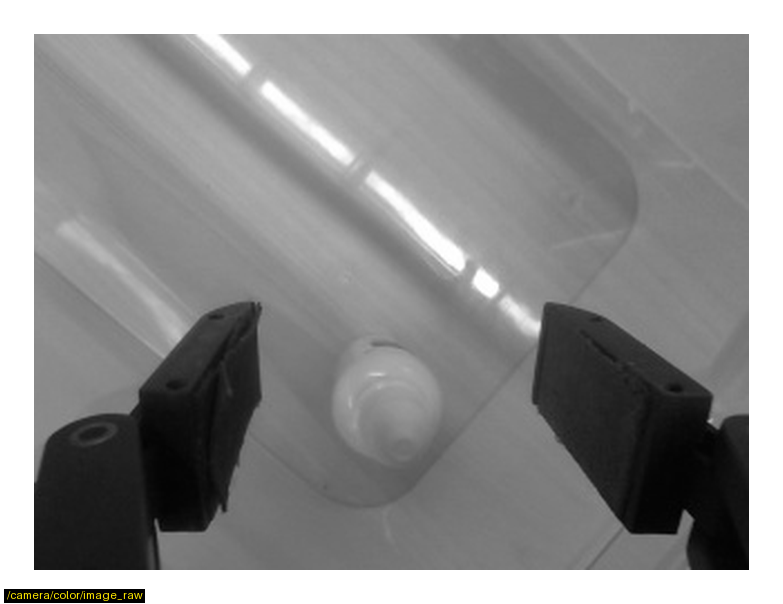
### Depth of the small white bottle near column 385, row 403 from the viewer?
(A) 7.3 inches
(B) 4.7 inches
(A)

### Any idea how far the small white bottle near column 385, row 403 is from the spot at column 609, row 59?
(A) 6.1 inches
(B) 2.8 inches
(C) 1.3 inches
(A)

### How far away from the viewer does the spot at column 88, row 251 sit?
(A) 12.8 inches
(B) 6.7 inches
(B)

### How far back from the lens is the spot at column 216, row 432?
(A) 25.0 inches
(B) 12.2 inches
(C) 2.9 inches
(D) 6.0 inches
(C)

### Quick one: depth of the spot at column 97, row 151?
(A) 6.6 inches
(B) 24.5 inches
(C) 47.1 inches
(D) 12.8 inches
(A)

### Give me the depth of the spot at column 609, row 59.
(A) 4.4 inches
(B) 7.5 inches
(B)

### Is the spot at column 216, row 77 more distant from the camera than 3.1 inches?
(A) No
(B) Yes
(B)

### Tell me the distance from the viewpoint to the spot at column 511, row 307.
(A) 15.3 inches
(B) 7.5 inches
(B)

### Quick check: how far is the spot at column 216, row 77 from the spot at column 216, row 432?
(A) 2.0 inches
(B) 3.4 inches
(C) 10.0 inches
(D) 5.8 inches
(D)

